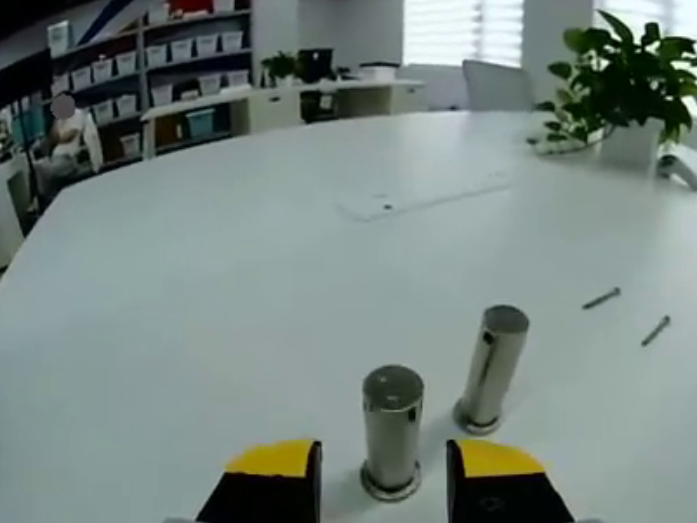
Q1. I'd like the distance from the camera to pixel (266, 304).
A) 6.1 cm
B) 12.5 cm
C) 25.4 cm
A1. C

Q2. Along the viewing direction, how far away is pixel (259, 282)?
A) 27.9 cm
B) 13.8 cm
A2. A

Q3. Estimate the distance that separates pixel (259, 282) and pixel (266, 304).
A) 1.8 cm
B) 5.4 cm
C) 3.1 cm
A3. C

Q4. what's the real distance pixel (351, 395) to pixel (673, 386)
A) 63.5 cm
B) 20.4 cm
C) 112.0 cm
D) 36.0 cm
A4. B

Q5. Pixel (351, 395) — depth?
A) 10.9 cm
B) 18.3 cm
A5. B

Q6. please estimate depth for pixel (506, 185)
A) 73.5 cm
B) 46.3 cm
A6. B

